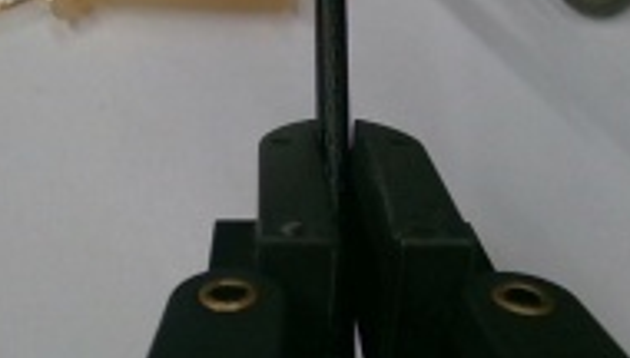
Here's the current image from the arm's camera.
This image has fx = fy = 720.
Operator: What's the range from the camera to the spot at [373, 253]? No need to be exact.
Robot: around 0.08 meters
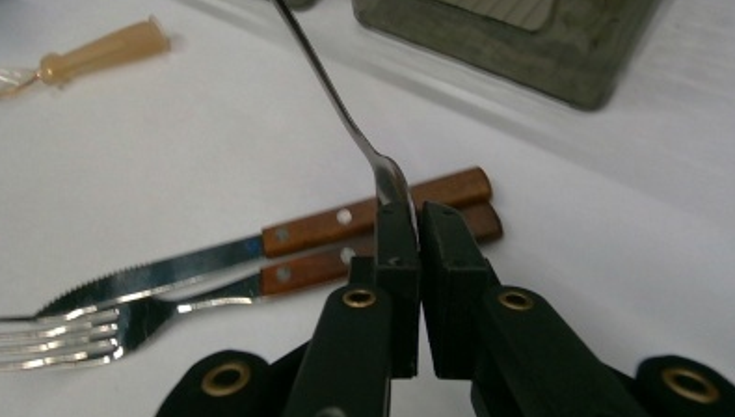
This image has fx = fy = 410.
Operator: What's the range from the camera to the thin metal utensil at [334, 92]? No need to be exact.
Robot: around 0.22 meters
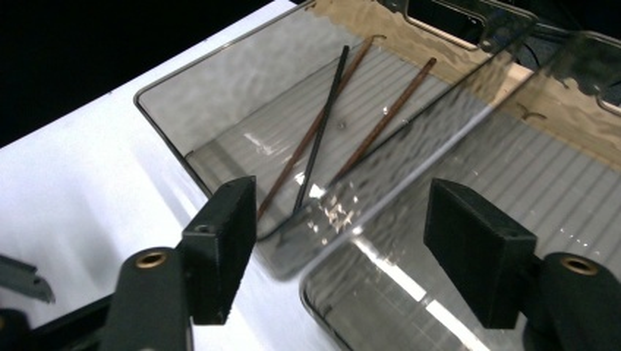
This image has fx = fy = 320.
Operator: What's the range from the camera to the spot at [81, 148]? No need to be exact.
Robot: around 0.31 meters
